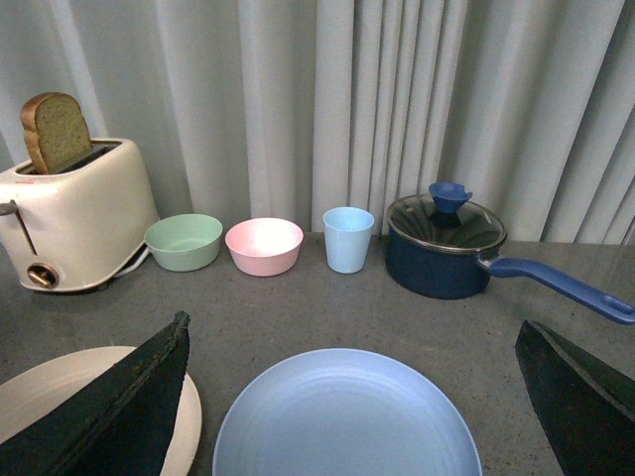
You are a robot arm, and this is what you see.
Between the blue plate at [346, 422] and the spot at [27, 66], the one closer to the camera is the blue plate at [346, 422].
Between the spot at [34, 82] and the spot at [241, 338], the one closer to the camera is the spot at [241, 338].
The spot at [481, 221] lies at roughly 565 mm from the camera.
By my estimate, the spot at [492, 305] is 540 mm from the camera.
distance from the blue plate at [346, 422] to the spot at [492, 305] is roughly 280 mm
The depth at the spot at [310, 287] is 569 mm.
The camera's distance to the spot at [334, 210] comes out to 613 mm.
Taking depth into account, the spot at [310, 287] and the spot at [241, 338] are 132 mm apart.
